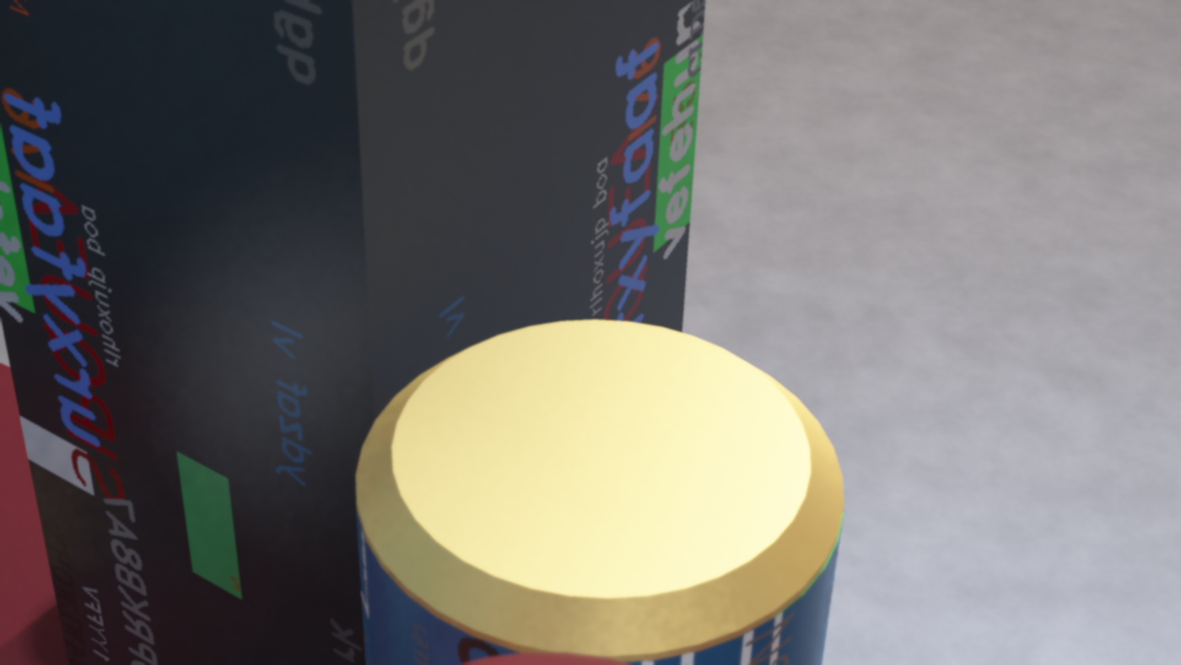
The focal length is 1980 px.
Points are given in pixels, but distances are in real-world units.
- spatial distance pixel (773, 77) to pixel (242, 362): 194.6 cm
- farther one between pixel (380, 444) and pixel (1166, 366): pixel (1166, 366)
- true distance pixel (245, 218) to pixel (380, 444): 3.9 cm
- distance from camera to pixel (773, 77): 216.3 cm
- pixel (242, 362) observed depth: 25.3 cm
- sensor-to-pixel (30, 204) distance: 26.3 cm
